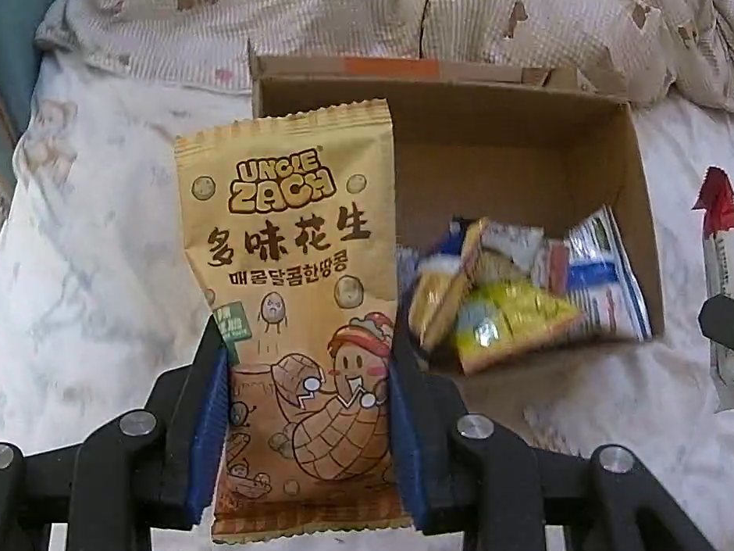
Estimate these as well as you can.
**what is distance of the cardboard box at [489, 140] to the camera
1. 709 millimeters
2. 382 millimeters**
2. 382 millimeters

**How far should the jaws open to grab the yellow packet at [286, 203]?
1. 77 millimeters
2. 40 millimeters**
2. 40 millimeters

**I'm wondering how far the cardboard box at [489, 140] is from the yellow packet at [286, 203].
1. 317 millimeters
2. 572 millimeters**
1. 317 millimeters

